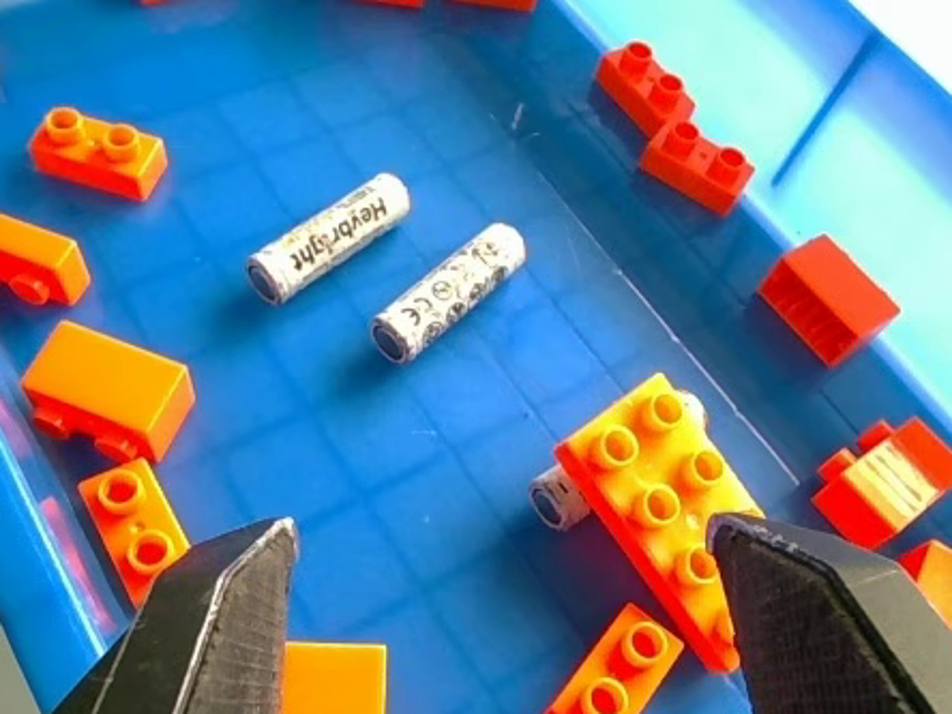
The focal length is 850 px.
Q: If a tape measure were stretched from the battery located at [372, 211] to the large orange block located at [644, 464], which way would it unroll in the image, left or right?
A: right
Q: Cutting away the image from the top down, is the battery located at [372, 211] gone before the large orange block located at [644, 464]?
A: yes
Q: If you slide a sheet of paper up over the printed photo from its bottom edge, which of the large orange block located at [644, 464] or the battery located at [372, 211] gets hidden first?
A: the large orange block
Q: If this shot were printed on clear film and looked at from the back, would the battery located at [372, 211] appear on the right or left of the large orange block located at [644, 464]?
A: right
